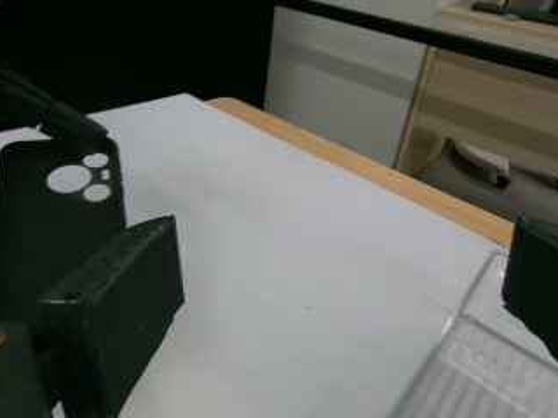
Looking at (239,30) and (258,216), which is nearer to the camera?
(258,216)

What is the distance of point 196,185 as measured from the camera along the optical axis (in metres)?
0.449

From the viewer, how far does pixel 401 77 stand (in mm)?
1431

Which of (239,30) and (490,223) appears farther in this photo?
(239,30)

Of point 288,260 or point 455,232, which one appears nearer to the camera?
point 288,260

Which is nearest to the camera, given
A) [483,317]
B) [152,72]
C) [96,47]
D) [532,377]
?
[532,377]

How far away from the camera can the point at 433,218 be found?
0.433m

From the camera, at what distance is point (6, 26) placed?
3.547 feet

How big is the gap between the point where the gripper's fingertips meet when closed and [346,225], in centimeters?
30.2

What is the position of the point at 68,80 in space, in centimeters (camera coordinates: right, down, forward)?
(-67.2, -41.2, 126.4)

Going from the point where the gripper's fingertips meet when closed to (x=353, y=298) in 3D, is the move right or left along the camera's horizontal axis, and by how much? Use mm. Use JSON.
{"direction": "right", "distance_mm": 47}

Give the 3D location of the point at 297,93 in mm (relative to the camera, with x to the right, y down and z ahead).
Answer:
(89, -551, 1800)

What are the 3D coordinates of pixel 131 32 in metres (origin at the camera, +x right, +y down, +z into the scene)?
(-0.508, -0.614, 1.347)

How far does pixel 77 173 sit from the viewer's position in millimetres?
449

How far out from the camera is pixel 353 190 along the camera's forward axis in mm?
469

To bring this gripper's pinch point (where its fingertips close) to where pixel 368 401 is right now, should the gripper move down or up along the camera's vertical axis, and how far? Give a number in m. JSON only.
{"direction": "down", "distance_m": 0.122}

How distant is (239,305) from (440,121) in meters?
1.368

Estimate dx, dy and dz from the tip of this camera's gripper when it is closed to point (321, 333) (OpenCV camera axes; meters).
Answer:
(0.016, 0.090, 0.179)

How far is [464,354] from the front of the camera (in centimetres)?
28.2

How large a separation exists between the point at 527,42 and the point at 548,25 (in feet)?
0.851

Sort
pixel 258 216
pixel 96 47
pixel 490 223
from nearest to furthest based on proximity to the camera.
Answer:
pixel 258 216
pixel 490 223
pixel 96 47

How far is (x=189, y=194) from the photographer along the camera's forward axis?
1.417 ft

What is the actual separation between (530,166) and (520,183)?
658mm

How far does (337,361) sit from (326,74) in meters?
1.558

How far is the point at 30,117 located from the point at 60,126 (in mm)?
19

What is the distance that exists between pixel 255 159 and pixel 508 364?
366 mm

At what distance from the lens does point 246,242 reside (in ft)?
1.223
